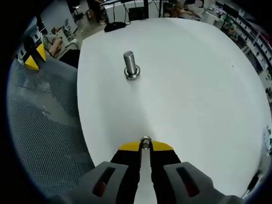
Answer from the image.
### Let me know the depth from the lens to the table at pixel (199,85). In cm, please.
19.7

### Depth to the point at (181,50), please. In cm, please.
24.6

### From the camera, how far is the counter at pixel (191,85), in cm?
19.8

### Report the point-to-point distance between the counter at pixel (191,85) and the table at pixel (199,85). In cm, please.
2.8

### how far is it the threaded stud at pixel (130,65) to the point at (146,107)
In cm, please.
9.1

